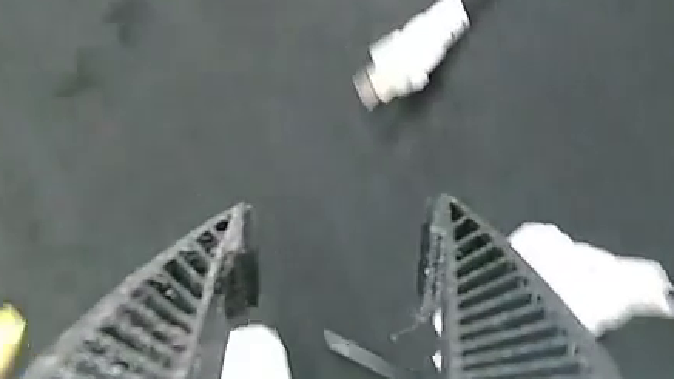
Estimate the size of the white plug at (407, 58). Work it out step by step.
Actual size ≈ 5.3 cm
Edges: (359, 92), (468, 17)
Size in pixels = √((468 − 359)² + (92 − 17)²) = 132 px
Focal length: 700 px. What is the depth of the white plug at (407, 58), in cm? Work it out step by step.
Distance from the camera = focal length × actual size / size in pixels = 700 × 5.3 / 132 = 28.1 cm
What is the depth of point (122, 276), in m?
0.26
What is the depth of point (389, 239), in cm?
25.5
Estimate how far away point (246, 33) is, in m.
0.29
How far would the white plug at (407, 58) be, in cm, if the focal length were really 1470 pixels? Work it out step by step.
Distance from the camera = focal length × actual size / size in pixels = 1470 × 5.3 / 132 = 59.0 cm
